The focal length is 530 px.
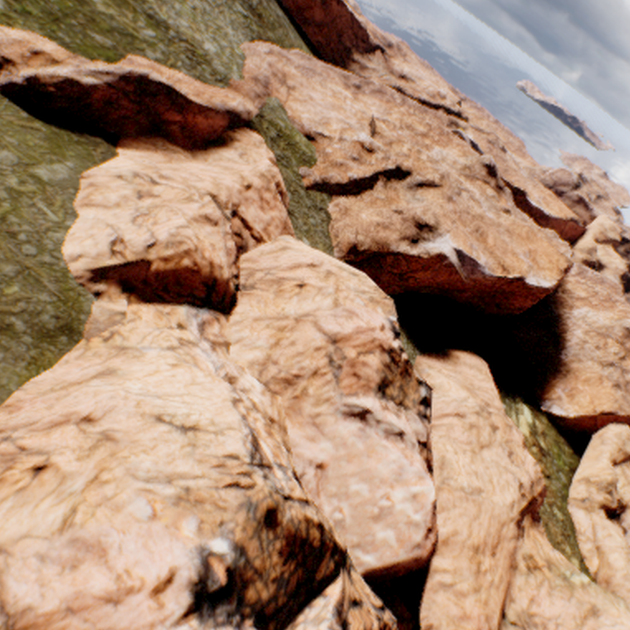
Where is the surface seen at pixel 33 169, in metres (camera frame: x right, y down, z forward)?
(-11.70, -6.24, 23.88)

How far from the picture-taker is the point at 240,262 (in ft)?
94.4

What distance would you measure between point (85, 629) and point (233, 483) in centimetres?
405

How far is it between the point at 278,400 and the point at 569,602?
19945 millimetres

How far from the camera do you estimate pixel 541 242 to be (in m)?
53.6

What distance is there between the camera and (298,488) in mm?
16098

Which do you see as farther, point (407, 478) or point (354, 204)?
point (354, 204)

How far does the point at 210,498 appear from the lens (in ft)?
44.1

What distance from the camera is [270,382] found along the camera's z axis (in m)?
23.8

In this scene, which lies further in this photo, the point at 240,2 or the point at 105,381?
the point at 240,2

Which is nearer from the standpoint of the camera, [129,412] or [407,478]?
[129,412]

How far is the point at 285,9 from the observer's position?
221 ft

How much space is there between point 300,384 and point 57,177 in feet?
46.0

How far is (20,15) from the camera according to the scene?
95.4 feet

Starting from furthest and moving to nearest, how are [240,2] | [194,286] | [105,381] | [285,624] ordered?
[240,2] > [194,286] > [105,381] > [285,624]

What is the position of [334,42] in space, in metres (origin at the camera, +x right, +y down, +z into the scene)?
(3.03, -37.65, 71.54)

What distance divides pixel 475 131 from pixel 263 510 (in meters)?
73.4

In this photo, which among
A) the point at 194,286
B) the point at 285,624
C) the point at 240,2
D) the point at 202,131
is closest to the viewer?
the point at 285,624

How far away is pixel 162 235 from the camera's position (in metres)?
23.4

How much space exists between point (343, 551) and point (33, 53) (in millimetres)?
26845

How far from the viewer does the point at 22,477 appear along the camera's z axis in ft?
47.0

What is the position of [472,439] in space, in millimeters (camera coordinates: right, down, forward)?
(9984, 7732, 32518)

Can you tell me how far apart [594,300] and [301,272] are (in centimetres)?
5274
